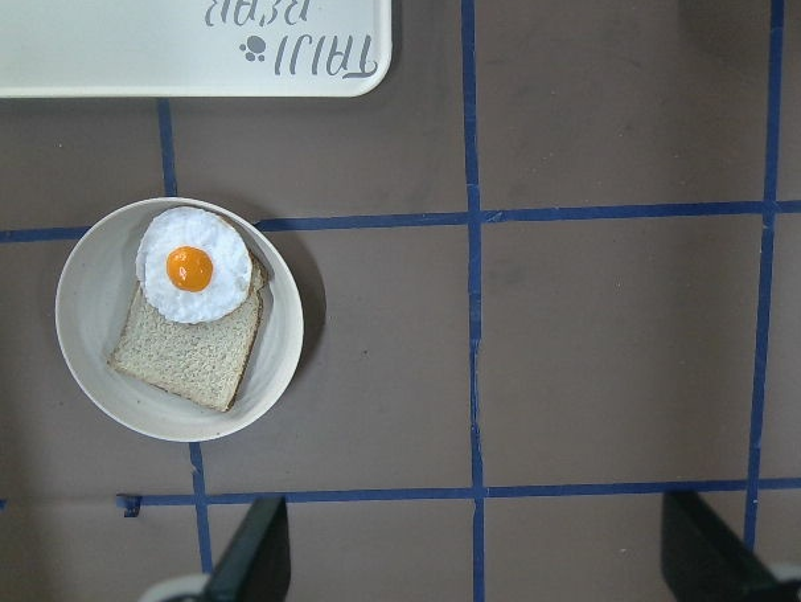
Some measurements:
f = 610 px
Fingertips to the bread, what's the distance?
401 millimetres

